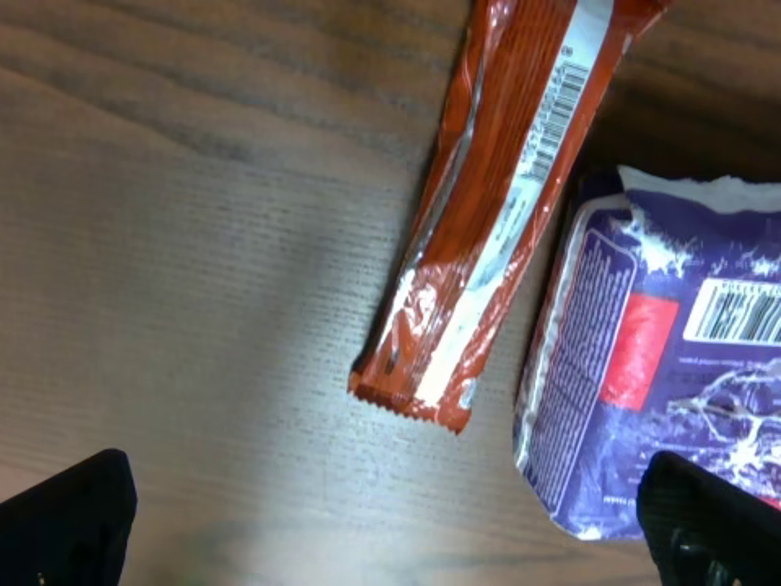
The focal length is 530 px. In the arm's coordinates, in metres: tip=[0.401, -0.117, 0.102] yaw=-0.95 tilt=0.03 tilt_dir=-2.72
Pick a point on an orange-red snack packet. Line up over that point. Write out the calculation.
Orange-red snack packet: at (545, 48)
Spot straight below the gripper: (385, 239)
Gap right in the image ≈ 0.040 m
Gap up in the image ≈ 0.067 m
Image right, in the arm's axes = (cos(yaw), sin(yaw)) = (cos(-0.95), sin(-0.95)) = (0.582, -0.813)
Image up, in the arm's axes = (-sin(yaw), cos(yaw)) = (0.813, 0.582)
Move = gap right * image right + gap up * image up = 0.040 * (0.582, -0.813) + 0.067 * (0.813, 0.582) = (0.078, 0.006) m
Target = tip + move = (0.401, -0.117) + (0.078, 0.006) = (0.479, -0.111) m
Length of the move = sqrt(0.078^2 + 0.006^2) = 0.078 m
Lined up already (within 0.02 m)? 0.078 >= 0.02, so no
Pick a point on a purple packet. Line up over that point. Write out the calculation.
Purple packet: at (715, 355)
Spot straight below the gripper: (385, 239)
Gap right in the image ≈ 0.092 m
Gap up in the image ≈ -0.009 m
Image right, in the arm's axes = (cos(yaw), sin(yaw)) = (cos(-0.95), sin(-0.95)) = (0.582, -0.813)
Image up, in the arm's axes = (-sin(yaw), cos(yaw)) = (0.813, 0.582)
Move = gap right * image right + gap up * image up = 0.092 * (0.582, -0.813) + (-0.009) * (0.813, 0.582) = (0.046, -0.080) m
Target = tip + move = (0.401, -0.117) + (0.046, -0.080) = (0.447, -0.197) m
Length of the move = sqrt(0.046^2 + (-0.080)^2) = 0.092 m
Lined up already (within 0.02 m)? 0.092 >= 0.02, so no
